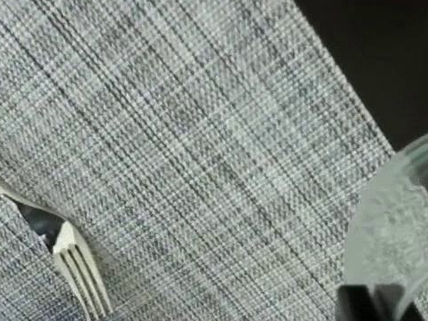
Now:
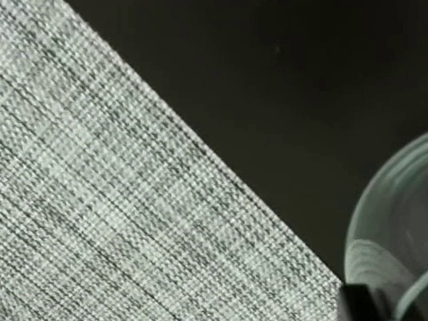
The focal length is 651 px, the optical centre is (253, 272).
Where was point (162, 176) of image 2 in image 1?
[332, 150]
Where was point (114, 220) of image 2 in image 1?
[279, 183]
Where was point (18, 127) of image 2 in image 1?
[214, 91]
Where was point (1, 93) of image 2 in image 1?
[207, 60]
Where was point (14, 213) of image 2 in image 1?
[192, 166]
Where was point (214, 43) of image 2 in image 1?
[409, 39]
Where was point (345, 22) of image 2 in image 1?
out of view
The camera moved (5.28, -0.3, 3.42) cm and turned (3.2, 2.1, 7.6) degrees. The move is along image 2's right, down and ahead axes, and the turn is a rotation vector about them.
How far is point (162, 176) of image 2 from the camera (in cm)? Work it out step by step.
Match in image 1: (332, 150)
Lens distortion: small
Without the rotation = (332, 150) rotated by (-3.2, -2.1, -7.6) degrees = (293, 180)
Parallax in x = 293 - 162 = 131 px
Pixels from centre = 293 - 253 = 40 px
Depth = (focal length · move right - pixels from centre · move ahead) / parallax = (651 · 5.28 - 40 · 3.42) / 131 = (3437.28 - 136.8) / 131 = 3300.48 / 131 = 25.2 cm
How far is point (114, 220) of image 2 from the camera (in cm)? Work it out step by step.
Match in image 1: (279, 183)
Lens distortion: small
Without the rotation = (279, 183) rotated by (-3.2, -2.1, -7.6) degrees = (246, 219)
Parallax in x = 246 - 114 = 132 px
Pixels from centre = 246 - 253 = -7 px
Depth = (focal length · move right - pixels from centre · move ahead) / parallax = (651 · 5.28 - (-7) · 3.42) / 132 = (3437.28 - (-23.94)) / 132 = 3461.22 / 132 = 26.2 cm
